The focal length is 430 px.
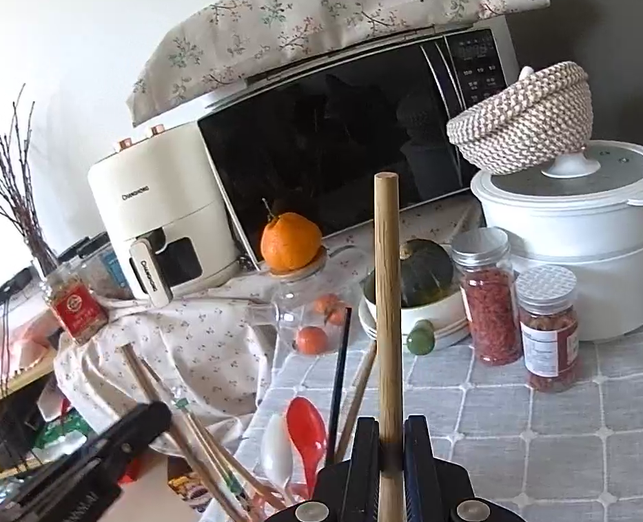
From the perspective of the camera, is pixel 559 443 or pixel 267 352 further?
pixel 267 352

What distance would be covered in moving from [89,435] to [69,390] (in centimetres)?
13.9

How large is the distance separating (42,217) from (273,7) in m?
0.798

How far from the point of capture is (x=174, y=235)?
2.235 feet

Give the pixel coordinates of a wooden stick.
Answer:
[389, 319]

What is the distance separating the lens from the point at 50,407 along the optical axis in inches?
33.23

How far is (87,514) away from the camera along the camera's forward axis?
0.123 m

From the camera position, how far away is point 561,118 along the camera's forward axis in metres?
0.349

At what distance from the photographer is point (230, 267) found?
29.02 inches

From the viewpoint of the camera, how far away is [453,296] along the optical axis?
452 mm

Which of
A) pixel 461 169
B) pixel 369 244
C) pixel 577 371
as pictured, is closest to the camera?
pixel 577 371

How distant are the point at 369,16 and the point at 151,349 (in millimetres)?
624

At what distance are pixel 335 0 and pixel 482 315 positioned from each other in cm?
44.3

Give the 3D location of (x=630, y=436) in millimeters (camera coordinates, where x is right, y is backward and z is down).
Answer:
(268, -275, 148)

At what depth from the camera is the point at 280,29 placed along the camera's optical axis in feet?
1.663

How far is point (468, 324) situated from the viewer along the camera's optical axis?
1.531ft

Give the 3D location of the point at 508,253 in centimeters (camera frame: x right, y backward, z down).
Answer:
(18.6, -39.5, -1.1)

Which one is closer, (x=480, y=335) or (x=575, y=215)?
(x=575, y=215)
